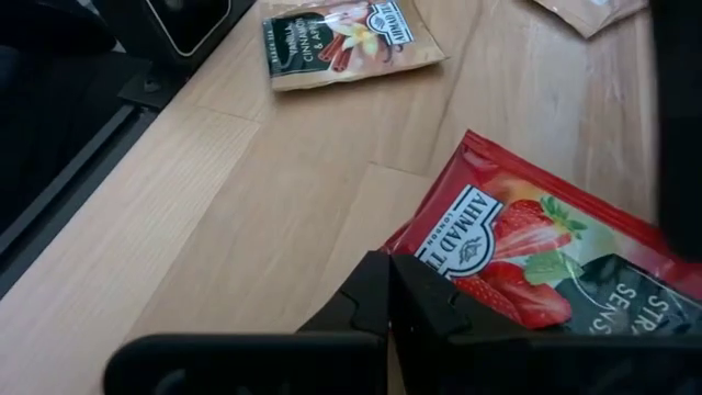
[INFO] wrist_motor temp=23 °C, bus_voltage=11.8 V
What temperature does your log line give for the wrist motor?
23 °C
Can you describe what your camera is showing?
Tea packets lie on a light wooden surface, with black gripper parts at the bottom of the view and dark equipment at the upper left.
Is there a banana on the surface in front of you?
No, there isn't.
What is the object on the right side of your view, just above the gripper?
It's a red Ahmad Tea packet with strawberries pictured on it.
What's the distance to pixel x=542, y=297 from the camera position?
Around 0.109 m.
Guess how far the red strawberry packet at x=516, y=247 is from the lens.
Around 0.117 m.
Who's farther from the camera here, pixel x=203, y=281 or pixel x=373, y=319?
Pixel x=203, y=281.
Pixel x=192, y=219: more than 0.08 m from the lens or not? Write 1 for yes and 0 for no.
1
